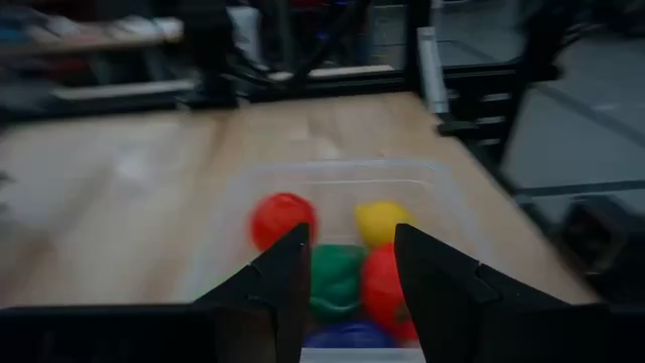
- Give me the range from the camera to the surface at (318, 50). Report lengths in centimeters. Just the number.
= 57.0
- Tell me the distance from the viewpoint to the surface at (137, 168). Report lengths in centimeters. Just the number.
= 42.3
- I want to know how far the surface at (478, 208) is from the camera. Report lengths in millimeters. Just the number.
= 324
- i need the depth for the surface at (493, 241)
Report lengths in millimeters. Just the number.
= 286
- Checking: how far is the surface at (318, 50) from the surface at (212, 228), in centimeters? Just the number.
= 38.7
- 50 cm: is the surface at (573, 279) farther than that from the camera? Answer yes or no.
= no
